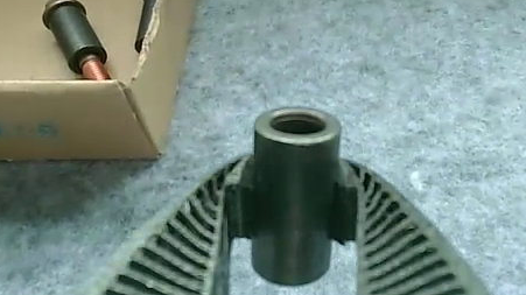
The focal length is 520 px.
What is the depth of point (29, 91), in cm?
19.4
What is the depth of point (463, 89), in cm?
24.7
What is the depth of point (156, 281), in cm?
8.3
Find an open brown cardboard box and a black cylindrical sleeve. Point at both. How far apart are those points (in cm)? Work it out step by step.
Open brown cardboard box: at (44, 123), depth ≈ 20.8 cm
Black cylindrical sleeve: at (296, 233), depth ≈ 10.8 cm
Gap in the image plane ≈ 10.6 cm
Depth gap = 20.8 - 10.8 = 10.0 cm
Distance = √(gap in the image plane² + depth gap²) = √(10.6² + 10.0²) = 14.6 cm
